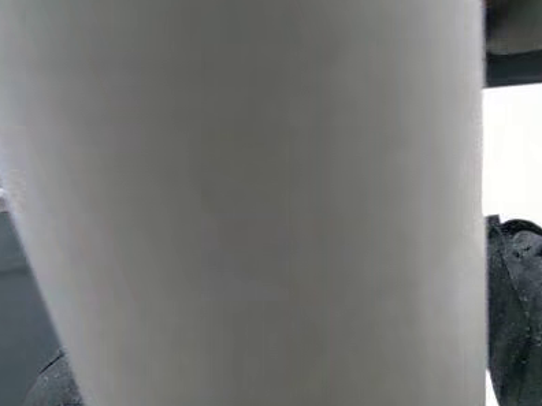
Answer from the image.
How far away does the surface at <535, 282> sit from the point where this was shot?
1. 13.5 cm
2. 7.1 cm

2

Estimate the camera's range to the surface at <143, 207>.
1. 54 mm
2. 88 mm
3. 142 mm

1

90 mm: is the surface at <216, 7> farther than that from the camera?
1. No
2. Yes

1

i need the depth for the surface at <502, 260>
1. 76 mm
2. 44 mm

1

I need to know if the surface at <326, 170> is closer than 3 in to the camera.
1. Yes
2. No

1

